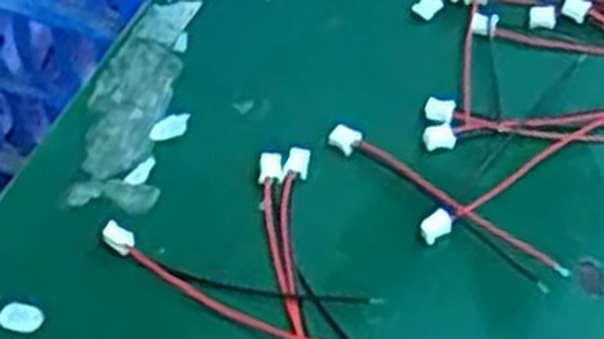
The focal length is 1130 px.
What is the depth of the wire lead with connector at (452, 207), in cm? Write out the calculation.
Opposite edges: (333, 126), (564, 278)
True span: about 6.9 cm
Span in the image = sqrt((564 - 333)^2 + (278 - 126)^2) = 277 px
Distance = focal length * true span / span in the image = 1130 * 6.9 / 277 = 28.1 cm
